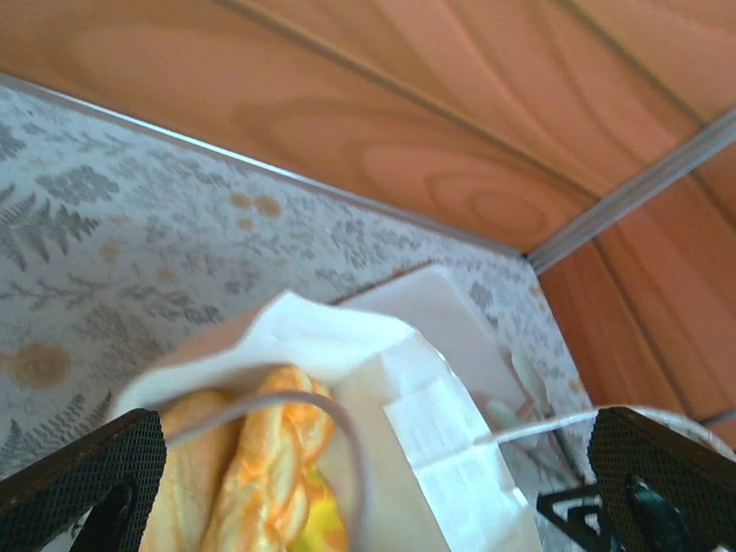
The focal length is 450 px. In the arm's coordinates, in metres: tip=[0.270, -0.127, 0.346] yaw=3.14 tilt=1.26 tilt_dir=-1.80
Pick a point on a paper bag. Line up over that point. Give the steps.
Paper bag: pixel (445, 493)
Where the gripper would land: below the picture
Error right in the picture ≈ 0.125 m
Error up in the picture ≈ 0.033 m
Picture right, in the arm's axes = (cos(yaw), sin(yaw)) = (cos(3.14), sin(3.14)) = (-1.000, 0.002)
Picture up, in the arm's axes = (-sin(yaw), cos(yaw)) = (-0.002, -1.000)
Move = error right · picture right + error up · picture up = 0.125 · (-1.000, 0.002) + 0.033 · (-0.002, -1.000) = (-0.125, -0.033) m
New position = tip + move = (0.270, -0.127) + (-0.125, -0.033) = (0.145, -0.160) m
Length of the move = √((-0.125)² + (-0.033)²) = 0.129 m
Already lined up (within 0.02 m)? 0.129 ≥ 0.02, so no
